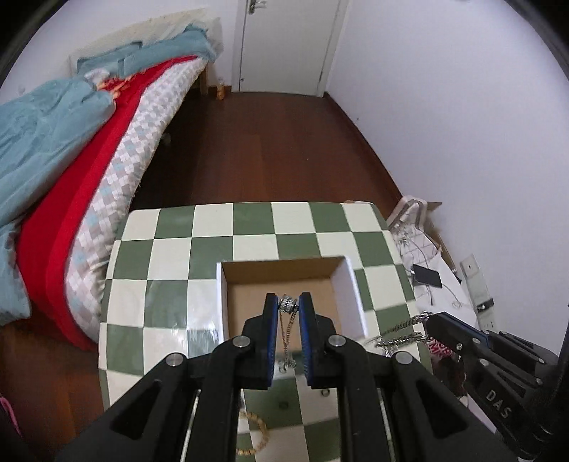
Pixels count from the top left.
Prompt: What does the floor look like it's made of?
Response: The floor looks like it's made of dark reddish-brown wood.

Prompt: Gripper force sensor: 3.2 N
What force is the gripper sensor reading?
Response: 3.2 N

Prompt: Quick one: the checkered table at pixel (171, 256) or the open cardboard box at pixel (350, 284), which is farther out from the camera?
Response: the checkered table

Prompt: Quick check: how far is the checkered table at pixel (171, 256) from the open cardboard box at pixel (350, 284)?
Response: approximately 29.1 cm

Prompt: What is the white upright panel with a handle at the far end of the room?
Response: It's a door.

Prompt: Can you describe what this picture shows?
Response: A black robotic gripper reaches over a table with a green and white checkered cover and an open box on it, in a room with a bed, a dark reddish-brown floor and a white door.

